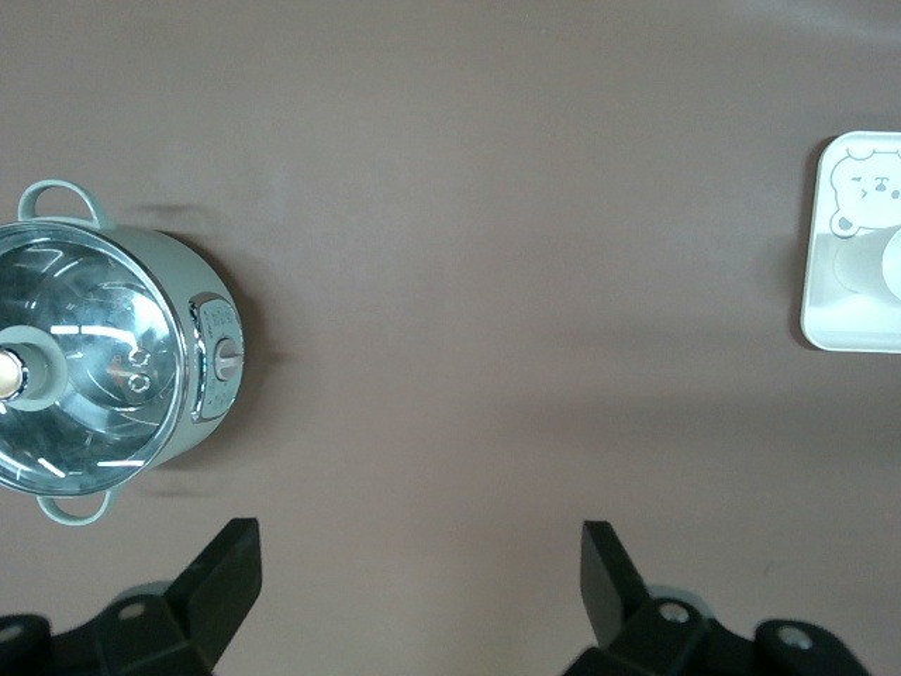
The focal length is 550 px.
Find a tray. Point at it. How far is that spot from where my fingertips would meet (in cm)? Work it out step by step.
Where the fingertips would meet: pixel (420, 550), depth ≈ 16.4 cm
Tray: pixel (849, 283), depth ≈ 54.9 cm
Ahead = object depth − fingertip depth = 54.9 − 16.4 = 38.5 cm
Right of the fingertips ≈ 41.1 cm
Down from the fingertips ≈ -12.4 cm
Distance = √(ahead² + right² + down²) = √(38.5² + 41.1² + (-12.4)²) = 57.7 cm
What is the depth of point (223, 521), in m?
0.623
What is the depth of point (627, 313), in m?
0.580
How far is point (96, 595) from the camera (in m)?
0.639
